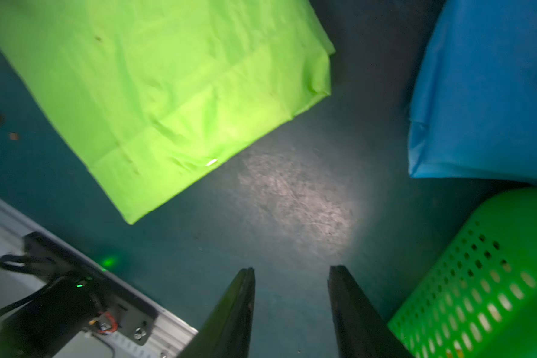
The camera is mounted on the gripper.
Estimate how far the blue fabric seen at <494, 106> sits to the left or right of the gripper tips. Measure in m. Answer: Right by 0.112m
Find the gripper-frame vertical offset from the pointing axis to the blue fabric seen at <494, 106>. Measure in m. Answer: Up by 0.067m
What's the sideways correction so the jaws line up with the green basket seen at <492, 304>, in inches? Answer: Right by 4.0in
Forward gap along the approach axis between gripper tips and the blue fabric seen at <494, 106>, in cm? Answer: 5.6cm
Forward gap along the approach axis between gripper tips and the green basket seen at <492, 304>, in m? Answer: 0.005m
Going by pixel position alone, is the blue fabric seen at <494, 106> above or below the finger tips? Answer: Above
